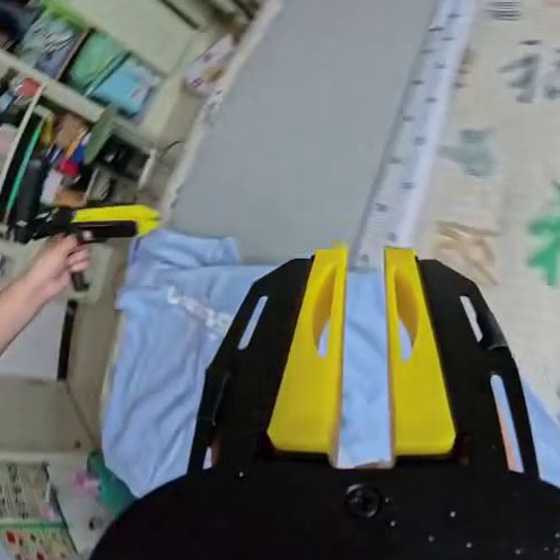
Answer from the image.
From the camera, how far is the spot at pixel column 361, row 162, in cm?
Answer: Approx. 37.3cm
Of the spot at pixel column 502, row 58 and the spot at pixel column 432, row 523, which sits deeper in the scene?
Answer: The spot at pixel column 502, row 58
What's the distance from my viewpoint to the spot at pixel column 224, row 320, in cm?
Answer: Approx. 47.9cm
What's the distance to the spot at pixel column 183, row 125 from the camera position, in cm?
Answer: Approx. 176.8cm
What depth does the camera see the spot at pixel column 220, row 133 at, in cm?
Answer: Approx. 61.7cm
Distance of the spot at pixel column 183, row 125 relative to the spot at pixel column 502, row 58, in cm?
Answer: Approx. 184.0cm
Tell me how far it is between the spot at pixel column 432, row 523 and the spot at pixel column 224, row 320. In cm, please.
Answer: Approx. 45.2cm
